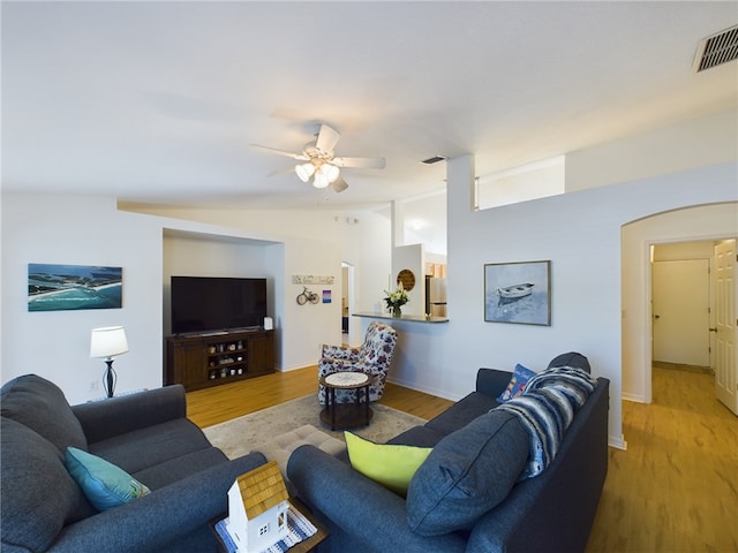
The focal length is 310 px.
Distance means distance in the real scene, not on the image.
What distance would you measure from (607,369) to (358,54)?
3.32m

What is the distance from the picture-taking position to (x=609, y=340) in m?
2.89

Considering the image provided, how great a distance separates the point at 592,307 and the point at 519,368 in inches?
43.7

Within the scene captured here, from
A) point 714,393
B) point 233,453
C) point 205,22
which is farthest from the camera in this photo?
point 714,393

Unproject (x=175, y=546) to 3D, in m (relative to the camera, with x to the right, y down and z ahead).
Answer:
(-0.71, 1.00, 1.14)

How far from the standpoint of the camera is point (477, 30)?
5.46 feet

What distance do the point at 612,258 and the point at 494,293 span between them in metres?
1.16

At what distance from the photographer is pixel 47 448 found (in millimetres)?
1200

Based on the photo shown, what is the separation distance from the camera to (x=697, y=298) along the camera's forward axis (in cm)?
523

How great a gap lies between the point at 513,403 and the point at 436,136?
8.42 feet

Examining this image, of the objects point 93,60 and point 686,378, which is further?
point 686,378

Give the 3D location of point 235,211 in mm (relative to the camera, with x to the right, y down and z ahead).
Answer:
(-2287, -1119, 5316)

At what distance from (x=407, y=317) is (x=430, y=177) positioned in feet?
6.77

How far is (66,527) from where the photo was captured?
38.3 inches

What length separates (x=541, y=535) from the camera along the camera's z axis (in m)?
1.10

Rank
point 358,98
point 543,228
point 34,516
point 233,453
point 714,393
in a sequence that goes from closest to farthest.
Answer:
1. point 34,516
2. point 358,98
3. point 233,453
4. point 543,228
5. point 714,393

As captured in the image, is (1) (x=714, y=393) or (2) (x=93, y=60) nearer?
(2) (x=93, y=60)

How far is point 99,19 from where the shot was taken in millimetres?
1326

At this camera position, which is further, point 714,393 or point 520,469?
point 714,393

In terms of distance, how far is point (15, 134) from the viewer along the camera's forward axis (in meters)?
2.11

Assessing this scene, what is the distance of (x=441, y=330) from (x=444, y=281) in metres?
3.88

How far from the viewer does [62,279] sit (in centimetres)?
340

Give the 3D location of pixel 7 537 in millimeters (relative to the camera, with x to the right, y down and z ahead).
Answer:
(-944, 682, 809)
